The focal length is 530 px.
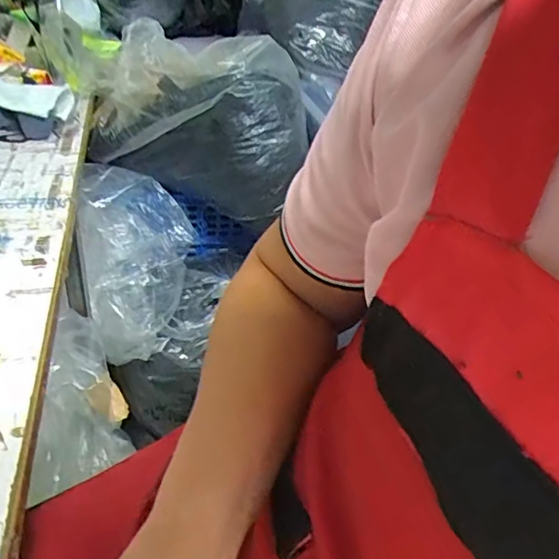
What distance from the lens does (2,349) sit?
426 millimetres

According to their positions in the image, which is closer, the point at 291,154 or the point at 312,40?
the point at 291,154

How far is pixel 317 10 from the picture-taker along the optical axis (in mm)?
1223

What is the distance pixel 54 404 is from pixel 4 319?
325 millimetres

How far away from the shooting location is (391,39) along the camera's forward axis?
223mm

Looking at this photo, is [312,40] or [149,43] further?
[312,40]

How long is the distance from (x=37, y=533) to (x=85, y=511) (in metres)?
0.035

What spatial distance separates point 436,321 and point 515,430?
0.145 feet

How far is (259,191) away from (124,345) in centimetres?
36.4

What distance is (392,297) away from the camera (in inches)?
8.37

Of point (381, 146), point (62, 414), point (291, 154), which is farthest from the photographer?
point (291, 154)

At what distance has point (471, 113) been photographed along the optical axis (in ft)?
0.614

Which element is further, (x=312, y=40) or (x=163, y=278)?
(x=312, y=40)

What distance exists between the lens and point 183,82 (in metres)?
0.884

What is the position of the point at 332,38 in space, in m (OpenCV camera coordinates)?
(0.124, -0.565, 1.242)

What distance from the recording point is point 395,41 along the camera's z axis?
221mm

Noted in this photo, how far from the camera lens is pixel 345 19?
4.120 ft

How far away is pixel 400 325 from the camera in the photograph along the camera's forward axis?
21.1cm

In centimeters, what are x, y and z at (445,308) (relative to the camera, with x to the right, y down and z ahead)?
(5.9, 1.0, 18.8)

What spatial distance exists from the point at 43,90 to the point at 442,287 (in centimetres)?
78.1

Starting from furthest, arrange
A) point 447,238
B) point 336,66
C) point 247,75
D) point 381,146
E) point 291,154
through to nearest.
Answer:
point 336,66 → point 291,154 → point 247,75 → point 381,146 → point 447,238

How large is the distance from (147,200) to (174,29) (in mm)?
710

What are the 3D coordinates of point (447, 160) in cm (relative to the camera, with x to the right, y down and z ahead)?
(6.0, -4.2, 18.9)
